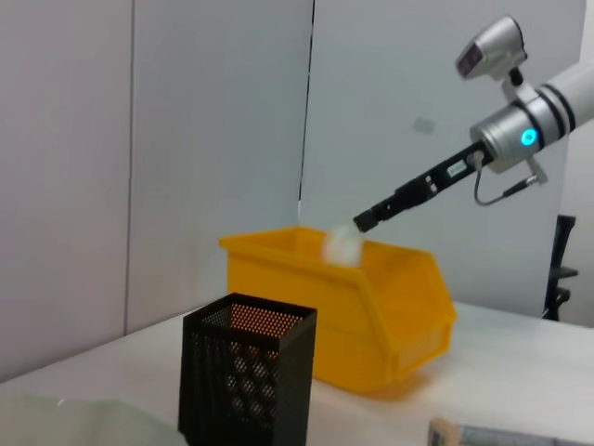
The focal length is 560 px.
[INFO] farther from lens, pixel [228, 396] or pixel [517, 329]: Pixel [517, 329].
[INFO] farther from camera (pixel [25, 292] vs pixel [375, 234]): Pixel [375, 234].
[INFO] pixel [473, 249]/pixel [177, 243] closer to camera: Pixel [177, 243].
